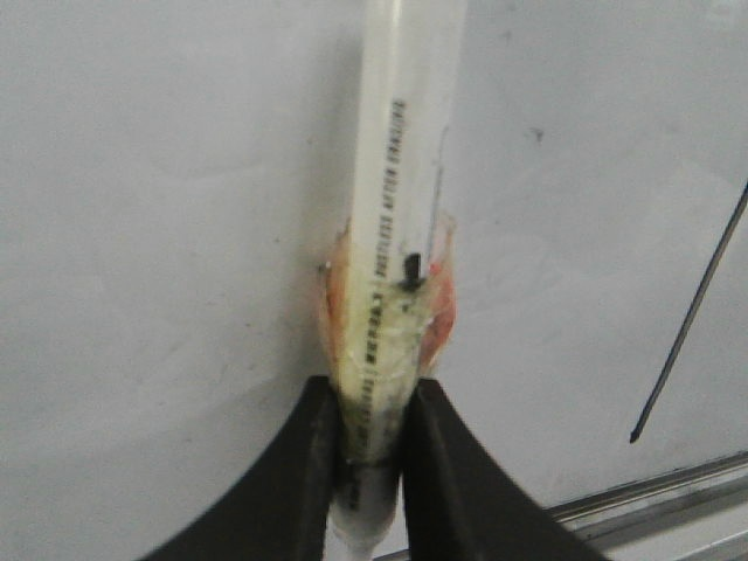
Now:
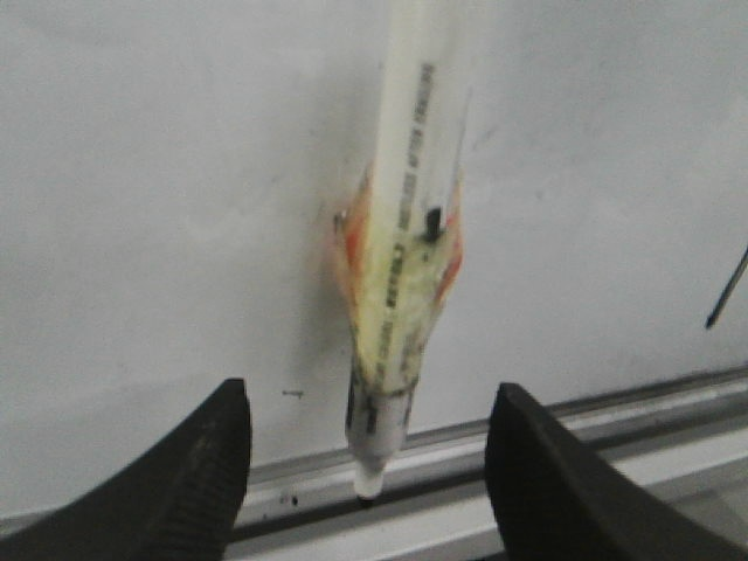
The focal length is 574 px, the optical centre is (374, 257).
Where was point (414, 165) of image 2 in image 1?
moved
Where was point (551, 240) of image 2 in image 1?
[464, 381]
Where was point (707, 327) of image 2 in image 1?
[631, 442]
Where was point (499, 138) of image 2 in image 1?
hidden
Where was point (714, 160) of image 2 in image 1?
[618, 300]
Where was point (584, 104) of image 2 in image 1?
[484, 265]
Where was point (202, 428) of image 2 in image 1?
on the gripper
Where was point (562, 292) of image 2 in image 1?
[481, 426]
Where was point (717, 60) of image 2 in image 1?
[609, 218]
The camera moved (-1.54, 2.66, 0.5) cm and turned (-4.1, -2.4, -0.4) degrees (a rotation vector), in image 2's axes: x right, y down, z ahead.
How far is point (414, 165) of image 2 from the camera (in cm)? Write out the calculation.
Match in image 1: it moved, so can't triangulate
Depth by eye ≈ 10.1 cm
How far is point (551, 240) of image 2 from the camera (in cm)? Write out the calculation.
Match in image 1: (464, 381)
Lens distortion: small
With the camera's turn undone = (464, 381) rotated by (4.1, 2.4, 0.4) degrees = (487, 340)
Disparity in y = 340 - 240 = 100 px
Pixels from centre = 340 - 257 = 83 px
Depth = (focal length × move down - pixels from centre × move ahead) / disparity = (574 × 2.66 - 83 × 0.5) / 100 = (1526.84 - 41.5) / 100 = 1485.34 / 100 = 14.9 cm
